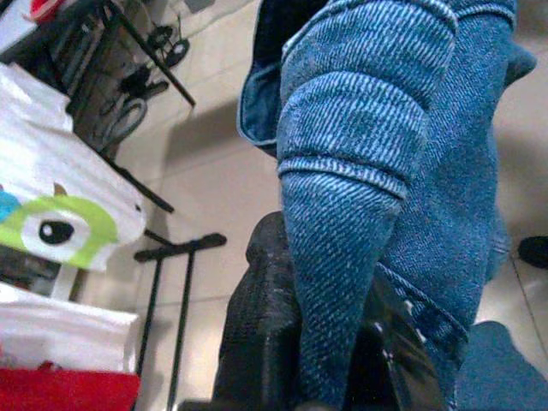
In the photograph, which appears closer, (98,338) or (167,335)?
(98,338)

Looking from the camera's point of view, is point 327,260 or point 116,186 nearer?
point 327,260

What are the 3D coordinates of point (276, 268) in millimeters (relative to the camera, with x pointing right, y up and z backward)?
(0, -12, -67)

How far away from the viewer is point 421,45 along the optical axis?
6.6 cm

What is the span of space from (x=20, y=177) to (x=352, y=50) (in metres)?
0.897

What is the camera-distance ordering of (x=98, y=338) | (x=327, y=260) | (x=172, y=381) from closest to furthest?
(x=327, y=260) < (x=98, y=338) < (x=172, y=381)

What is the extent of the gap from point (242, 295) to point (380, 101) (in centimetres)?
4.6

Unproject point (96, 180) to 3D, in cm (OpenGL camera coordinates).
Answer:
(-45.3, 6.9, -87.8)

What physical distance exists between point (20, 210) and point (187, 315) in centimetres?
49.2

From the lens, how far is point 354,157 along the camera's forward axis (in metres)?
0.061

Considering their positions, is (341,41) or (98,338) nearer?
(341,41)

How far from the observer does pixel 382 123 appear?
0.065 meters

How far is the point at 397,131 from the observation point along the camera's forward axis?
0.213 ft

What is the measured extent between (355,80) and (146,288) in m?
1.154

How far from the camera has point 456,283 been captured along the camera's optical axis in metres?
0.095

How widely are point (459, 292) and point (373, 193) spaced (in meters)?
0.058

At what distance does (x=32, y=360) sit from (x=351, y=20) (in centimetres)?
81.3

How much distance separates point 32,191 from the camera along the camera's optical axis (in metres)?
0.779

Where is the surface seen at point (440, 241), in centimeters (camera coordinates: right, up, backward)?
(4.4, -0.9, -9.3)

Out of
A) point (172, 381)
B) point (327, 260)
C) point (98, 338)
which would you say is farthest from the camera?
point (172, 381)

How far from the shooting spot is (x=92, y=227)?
88.6cm

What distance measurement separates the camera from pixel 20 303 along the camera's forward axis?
0.607 m

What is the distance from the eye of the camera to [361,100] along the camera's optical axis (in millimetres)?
66
